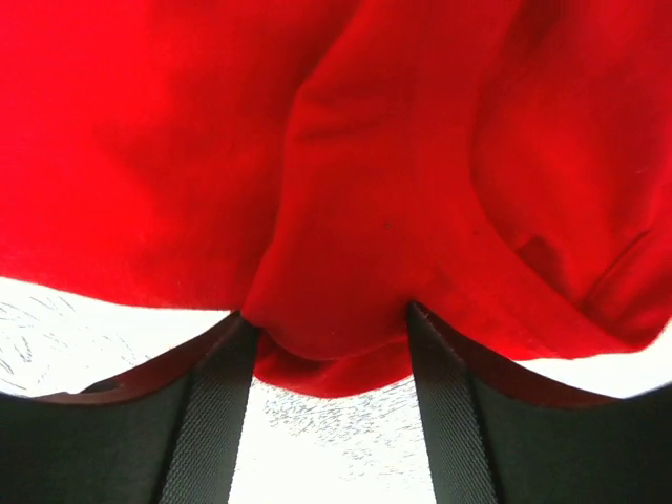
point (253, 96) depth estimate: 118 mm
d(point (62, 29), point (442, 144)): 110 mm
point (442, 144) vs point (353, 448) nearer camera: point (442, 144)
point (87, 282) distance from viewpoint: 147 mm
closest between point (62, 29) and point (2, 224): point (62, 29)
point (91, 180) distance from lens: 132 mm
